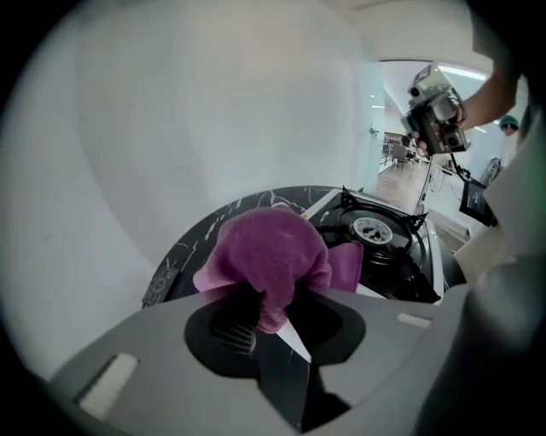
> For this image, determine the depth of the surface at column 356, row 171.
1: 202.0 centimetres
2: 141.2 centimetres
2
> What's nearer the camera in this picture, the surface at column 210, row 189 or the surface at column 392, row 185?
1: the surface at column 392, row 185
2: the surface at column 210, row 189
2
> Range to the surface at column 382, row 209?
1: 22.2 centimetres
2: 11.1 centimetres
1
> Which sits closer to the camera, the surface at column 191, row 144 or the surface at column 243, row 169, in this frame?
1: the surface at column 243, row 169
2: the surface at column 191, row 144
2
> Depth to the surface at column 267, row 110, please.
1: 60.5 centimetres
2: 28.6 centimetres
3: 127.8 centimetres
1
